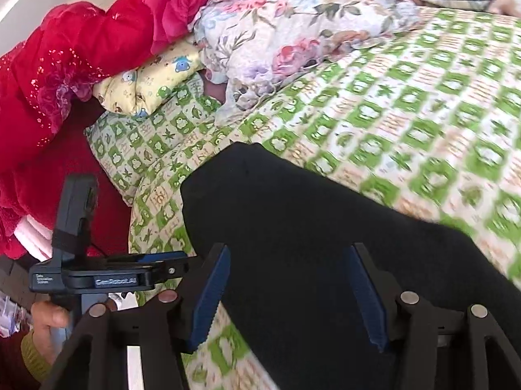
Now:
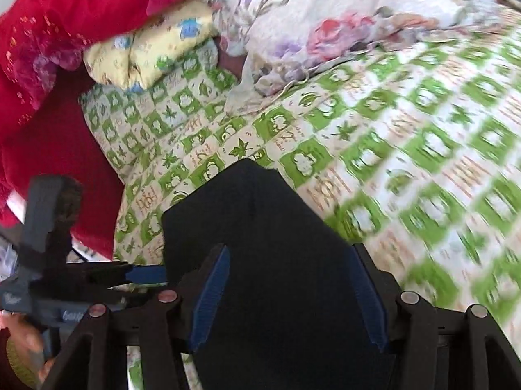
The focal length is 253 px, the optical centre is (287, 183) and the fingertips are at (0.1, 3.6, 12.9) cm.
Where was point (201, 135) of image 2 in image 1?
[199, 145]
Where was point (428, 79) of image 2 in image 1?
[360, 73]
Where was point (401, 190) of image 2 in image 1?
[347, 143]
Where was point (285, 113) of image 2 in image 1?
[262, 117]
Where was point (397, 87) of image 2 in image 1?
[338, 83]
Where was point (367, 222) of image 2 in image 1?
[326, 166]
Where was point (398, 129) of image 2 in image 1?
[341, 109]
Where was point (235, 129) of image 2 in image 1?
[225, 135]
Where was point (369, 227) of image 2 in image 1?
[328, 169]
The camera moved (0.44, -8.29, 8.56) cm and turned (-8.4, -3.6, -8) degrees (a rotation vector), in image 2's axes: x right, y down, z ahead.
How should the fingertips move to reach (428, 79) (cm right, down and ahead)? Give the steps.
In image 1: (360, 73)
Lens distortion: too large to triangulate
Depth ≈ 22.7 cm
Right of the camera ≈ 15.3 cm
Down from the camera ≈ -11.3 cm
Offset = (right, down, depth) − fingertips = (15.3, -11.3, 22.7) − (0.1, 3.6, 12.9) = (15.2, -14.9, 9.8) cm
If I closed now, would that point be between the fingertips? no
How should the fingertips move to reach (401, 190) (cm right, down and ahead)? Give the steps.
In image 1: (347, 143)
Lens distortion: small
Corrected for the turn = (347, 143) rotated by (8.4, 3.6, 8) degrees = (374, 113)
Disparity in y = 113 − 190 = -77 px
Pixels from centre = 113 − 183 = -70 px
Depth = (focal length × move down − pixels from centre × move ahead) ÷ disparity = (253 × (-8.29) − (-70) × 8.56) ÷ (-77) = (-2097.37 − (-599.2)) ÷ (-77) = -1498.17 ÷ (-77) = 19.5 cm
Right of the camera ≈ 9.5 cm
Down from the camera ≈ 0.6 cm
Offset = (right, down, depth) − fingertips = (9.5, 0.6, 19.5) − (0.1, 3.6, 12.9) = (9.4, -3.0, 6.6) cm
If I closed now, would that point be between the fingertips? no
